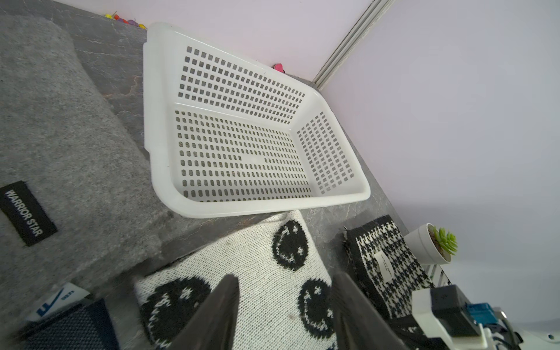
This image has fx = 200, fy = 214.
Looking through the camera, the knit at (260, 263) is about 28.5 cm away.
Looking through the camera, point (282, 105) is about 41.9 cm away.
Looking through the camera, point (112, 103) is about 27.9 cm away.
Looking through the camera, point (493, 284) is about 51.5 cm away.
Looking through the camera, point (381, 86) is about 65.6 cm away.
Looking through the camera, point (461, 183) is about 54.0 cm away.
